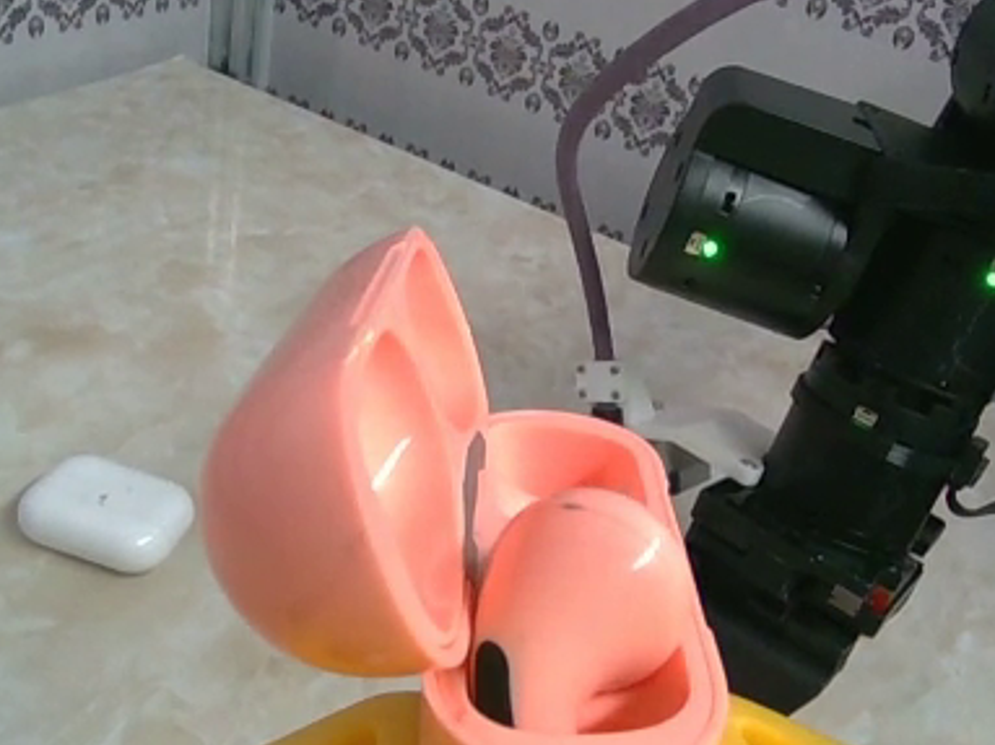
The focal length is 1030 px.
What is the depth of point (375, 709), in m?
0.08
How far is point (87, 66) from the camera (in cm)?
74.1
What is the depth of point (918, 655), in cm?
44.8
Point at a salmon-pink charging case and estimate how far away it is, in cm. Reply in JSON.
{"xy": [362, 447], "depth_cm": 6.1}
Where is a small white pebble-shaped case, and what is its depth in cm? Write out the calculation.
Pixel: (102, 512)
Endpoints: (30, 487), (179, 539)
Span in pixels = √((179 - 30)² + (539 - 487)²) = 158 px
True span ≈ 6.0 cm
Distance = focal length × true span / span in pixels = 1030 × 6.0 / 158 = 39.1 cm
